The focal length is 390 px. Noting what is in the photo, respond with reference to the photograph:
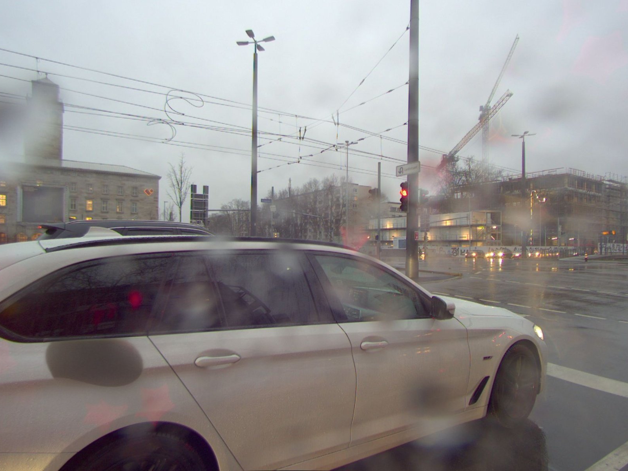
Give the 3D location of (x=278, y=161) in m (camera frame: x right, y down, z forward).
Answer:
(-2.15, -4.28, 23.17)

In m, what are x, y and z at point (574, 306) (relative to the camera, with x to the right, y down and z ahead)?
(5.62, 1.48, 8.67)

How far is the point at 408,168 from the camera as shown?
48.8ft

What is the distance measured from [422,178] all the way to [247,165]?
1170 cm

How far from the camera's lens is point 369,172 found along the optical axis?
15.3 metres

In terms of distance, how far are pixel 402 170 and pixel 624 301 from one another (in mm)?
7837

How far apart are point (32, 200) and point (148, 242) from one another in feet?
177

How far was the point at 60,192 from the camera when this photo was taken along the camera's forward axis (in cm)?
4607

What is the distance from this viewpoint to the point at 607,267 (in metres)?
21.8

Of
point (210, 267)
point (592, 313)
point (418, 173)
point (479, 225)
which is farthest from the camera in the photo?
point (479, 225)

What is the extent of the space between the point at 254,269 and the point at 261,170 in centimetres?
2139

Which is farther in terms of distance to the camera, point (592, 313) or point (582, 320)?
point (592, 313)

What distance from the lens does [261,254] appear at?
228cm

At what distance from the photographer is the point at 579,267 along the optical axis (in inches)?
1531

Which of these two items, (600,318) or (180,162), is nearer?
(600,318)

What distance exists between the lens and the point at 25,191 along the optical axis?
44213 millimetres

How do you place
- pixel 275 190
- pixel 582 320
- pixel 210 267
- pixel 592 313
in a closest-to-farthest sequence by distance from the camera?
pixel 210 267, pixel 582 320, pixel 592 313, pixel 275 190

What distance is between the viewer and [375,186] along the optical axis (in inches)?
648

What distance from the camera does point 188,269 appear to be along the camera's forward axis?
206cm

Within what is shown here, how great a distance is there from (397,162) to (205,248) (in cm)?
1390

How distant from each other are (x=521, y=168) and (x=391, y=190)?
4007 cm

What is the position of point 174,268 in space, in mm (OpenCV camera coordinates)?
(-725, 165, 1971)

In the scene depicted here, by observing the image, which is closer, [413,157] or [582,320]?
[582,320]
